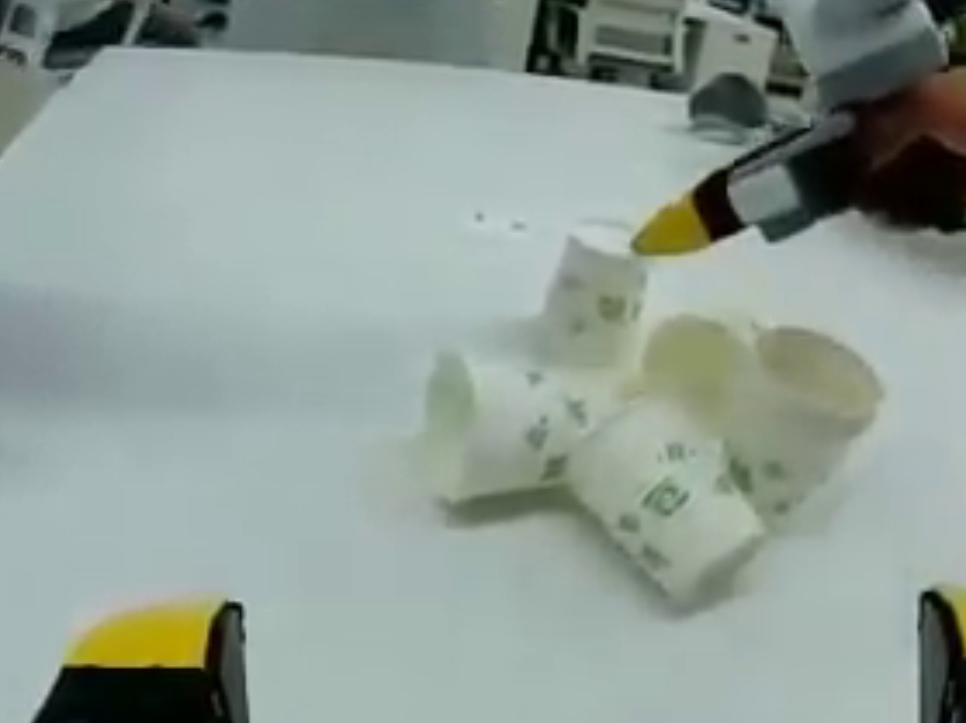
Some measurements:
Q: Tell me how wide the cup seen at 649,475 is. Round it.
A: 7 cm wide.
